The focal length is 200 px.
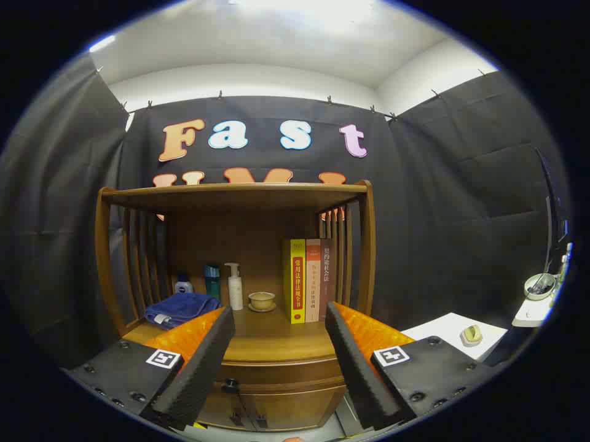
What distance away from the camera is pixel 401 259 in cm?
113.2

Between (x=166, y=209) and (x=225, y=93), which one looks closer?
(x=166, y=209)

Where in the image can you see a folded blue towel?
(181,309)

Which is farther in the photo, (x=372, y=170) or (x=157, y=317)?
(x=372, y=170)

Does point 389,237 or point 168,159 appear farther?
point 389,237

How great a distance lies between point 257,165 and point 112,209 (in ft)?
2.938

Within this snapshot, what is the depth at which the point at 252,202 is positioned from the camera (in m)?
0.471

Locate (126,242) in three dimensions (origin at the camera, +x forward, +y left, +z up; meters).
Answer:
(0.376, 0.426, -0.057)

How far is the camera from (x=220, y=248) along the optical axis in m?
0.666

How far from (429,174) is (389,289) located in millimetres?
907

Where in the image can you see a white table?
[453,328]

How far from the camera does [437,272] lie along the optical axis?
3.313 ft

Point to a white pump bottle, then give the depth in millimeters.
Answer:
[235, 287], 619 millimeters

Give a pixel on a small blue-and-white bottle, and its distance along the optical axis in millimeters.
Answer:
(183,283), 588 millimeters

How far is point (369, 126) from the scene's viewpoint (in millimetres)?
1259

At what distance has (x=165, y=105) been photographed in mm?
963

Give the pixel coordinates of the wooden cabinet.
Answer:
(275, 368)

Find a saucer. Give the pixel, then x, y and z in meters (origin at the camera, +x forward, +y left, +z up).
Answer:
(257, 310), at (0.586, 0.117, -0.335)

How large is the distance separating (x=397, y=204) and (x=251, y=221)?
3.178 feet

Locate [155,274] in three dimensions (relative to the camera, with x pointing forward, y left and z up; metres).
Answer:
(0.500, 0.437, -0.189)

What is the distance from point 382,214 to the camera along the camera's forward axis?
1.151 meters

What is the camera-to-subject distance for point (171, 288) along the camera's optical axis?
604 millimetres

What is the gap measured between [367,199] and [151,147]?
4.061ft
